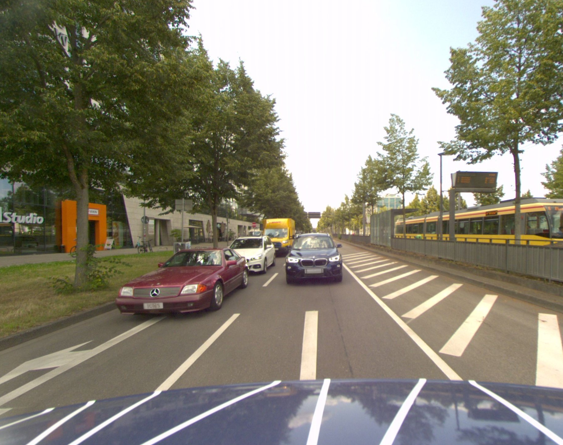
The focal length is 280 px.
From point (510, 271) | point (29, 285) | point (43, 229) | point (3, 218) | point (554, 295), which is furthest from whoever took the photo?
point (43, 229)

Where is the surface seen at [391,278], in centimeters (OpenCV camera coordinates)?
(405, 203, 972)

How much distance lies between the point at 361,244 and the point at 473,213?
1247 cm

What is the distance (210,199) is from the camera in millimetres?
17943

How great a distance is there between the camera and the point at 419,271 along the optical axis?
1087 centimetres

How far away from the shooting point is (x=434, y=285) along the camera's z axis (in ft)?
26.2

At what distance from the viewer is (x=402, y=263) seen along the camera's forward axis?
13.4 metres

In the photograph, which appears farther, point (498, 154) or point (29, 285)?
point (29, 285)

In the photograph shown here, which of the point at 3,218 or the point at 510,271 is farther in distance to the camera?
the point at 3,218

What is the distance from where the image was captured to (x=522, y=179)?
6.87m

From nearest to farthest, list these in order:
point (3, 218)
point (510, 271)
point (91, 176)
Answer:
point (510, 271) < point (91, 176) < point (3, 218)

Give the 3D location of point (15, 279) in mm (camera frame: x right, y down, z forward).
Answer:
(-8993, 2039, 11390)

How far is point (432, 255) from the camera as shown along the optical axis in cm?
1144

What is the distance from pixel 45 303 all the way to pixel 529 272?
11539mm

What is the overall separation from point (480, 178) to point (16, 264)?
2271 centimetres

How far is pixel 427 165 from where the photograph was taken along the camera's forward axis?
15.5 m

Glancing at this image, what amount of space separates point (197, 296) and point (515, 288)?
7.33 m

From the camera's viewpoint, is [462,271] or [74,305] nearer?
[74,305]

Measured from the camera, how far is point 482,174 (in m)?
9.60

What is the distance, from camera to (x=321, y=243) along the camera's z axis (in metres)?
10.8

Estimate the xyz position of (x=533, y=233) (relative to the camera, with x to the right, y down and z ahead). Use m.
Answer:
(13.84, 0.54, 13.40)

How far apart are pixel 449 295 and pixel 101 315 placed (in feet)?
26.8

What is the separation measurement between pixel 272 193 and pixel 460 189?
27.9 metres
